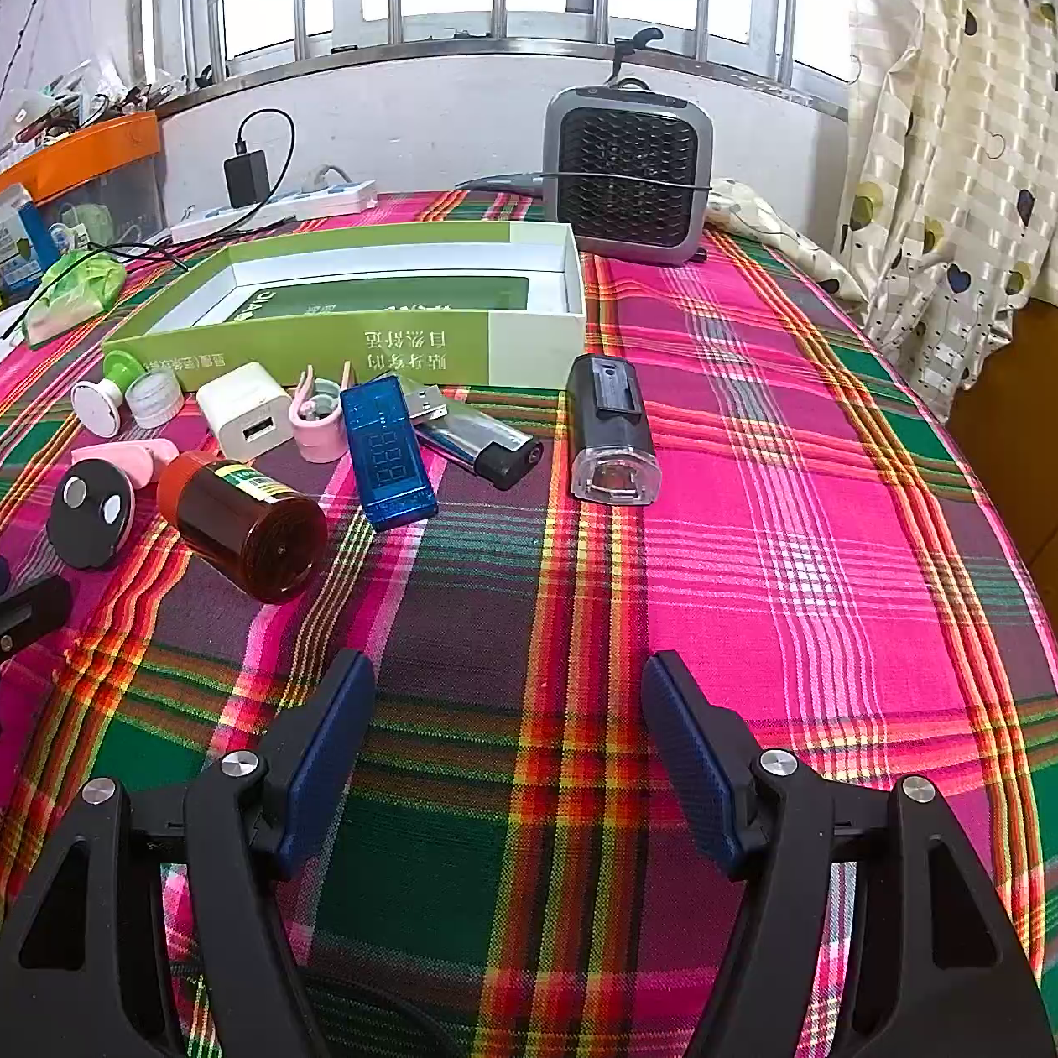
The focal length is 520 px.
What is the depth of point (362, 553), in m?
0.150
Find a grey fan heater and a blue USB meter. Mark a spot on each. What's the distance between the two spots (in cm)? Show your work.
Grey fan heater: at (626, 154), depth ≈ 27.0 cm
Blue USB meter: at (398, 495), depth ≈ 14.7 cm
Difference in the image plane ≈ 26.5 cm
Depth difference = 27.0 - 14.7 = 12.3 cm
Straight-line distance = √(difference in the image plane² + depth difference²) = √(26.5² + 12.3²) = 29.2 cm
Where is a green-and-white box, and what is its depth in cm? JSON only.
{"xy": [482, 279], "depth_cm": 28.8}
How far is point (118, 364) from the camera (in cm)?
19.3
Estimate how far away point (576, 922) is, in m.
0.083
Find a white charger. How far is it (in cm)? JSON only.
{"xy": [244, 404], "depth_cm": 17.0}
